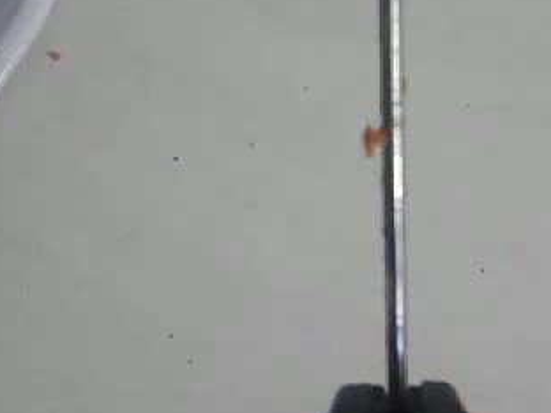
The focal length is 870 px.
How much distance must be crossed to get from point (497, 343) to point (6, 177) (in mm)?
136

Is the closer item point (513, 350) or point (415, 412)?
point (415, 412)

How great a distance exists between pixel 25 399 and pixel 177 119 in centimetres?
8.1

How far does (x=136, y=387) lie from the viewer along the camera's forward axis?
22.8cm

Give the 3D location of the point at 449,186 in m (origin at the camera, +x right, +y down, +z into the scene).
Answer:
(0.048, -0.006, 0.236)

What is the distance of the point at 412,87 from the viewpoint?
241 mm

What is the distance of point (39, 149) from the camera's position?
0.778 ft

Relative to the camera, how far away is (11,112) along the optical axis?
238 millimetres

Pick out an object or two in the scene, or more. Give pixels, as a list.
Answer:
- skewer (389, 82)

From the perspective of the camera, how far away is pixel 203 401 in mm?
228

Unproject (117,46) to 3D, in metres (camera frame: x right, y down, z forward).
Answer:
(-0.042, -0.043, 0.241)

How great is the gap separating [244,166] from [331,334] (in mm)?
51

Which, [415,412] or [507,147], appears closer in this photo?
[415,412]

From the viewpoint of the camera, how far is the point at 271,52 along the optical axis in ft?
0.792

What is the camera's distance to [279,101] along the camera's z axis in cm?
24.0

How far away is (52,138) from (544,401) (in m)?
0.148

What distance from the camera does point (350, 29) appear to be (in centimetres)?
24.3
